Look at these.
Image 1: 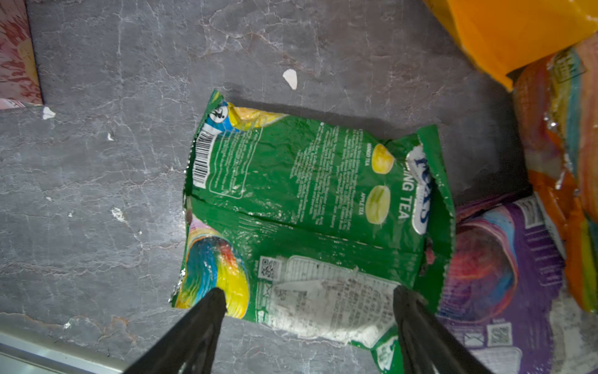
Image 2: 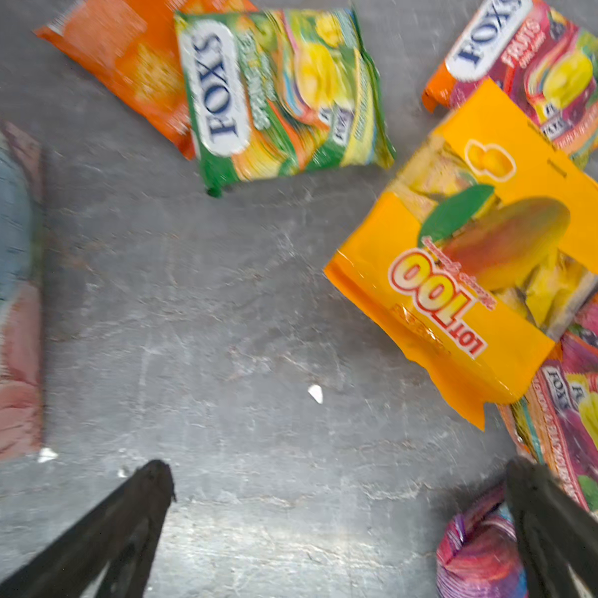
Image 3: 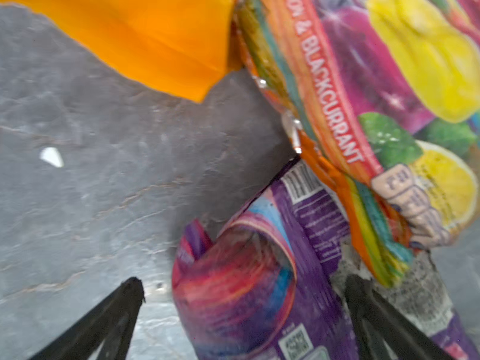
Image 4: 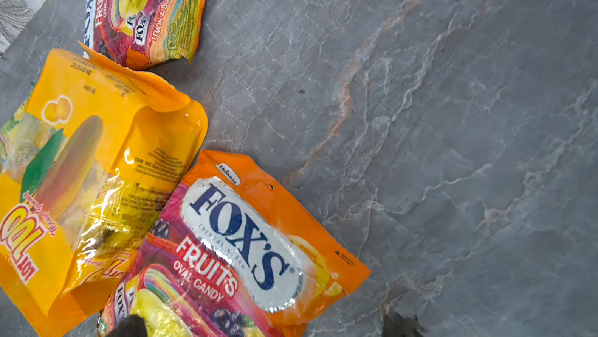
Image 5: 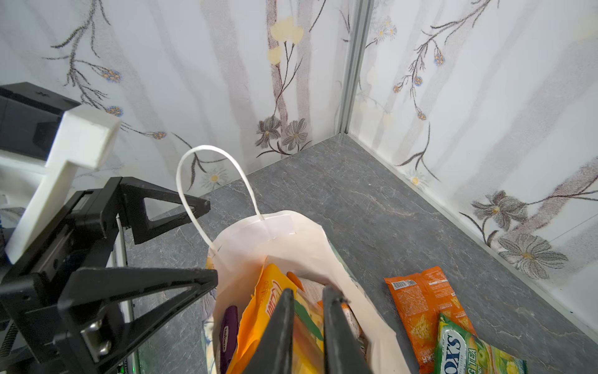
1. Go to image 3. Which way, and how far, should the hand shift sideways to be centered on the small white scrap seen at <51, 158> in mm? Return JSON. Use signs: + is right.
{"right_mm": -106}
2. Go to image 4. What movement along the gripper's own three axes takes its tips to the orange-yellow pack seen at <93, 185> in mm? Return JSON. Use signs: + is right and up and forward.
{"right_mm": -105, "up_mm": 13, "forward_mm": 85}
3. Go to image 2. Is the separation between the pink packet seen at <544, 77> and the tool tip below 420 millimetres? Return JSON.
{"answer": true}
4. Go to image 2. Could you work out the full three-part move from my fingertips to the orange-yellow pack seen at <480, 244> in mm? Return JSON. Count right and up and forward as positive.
{"right_mm": 92, "up_mm": 15, "forward_mm": 135}
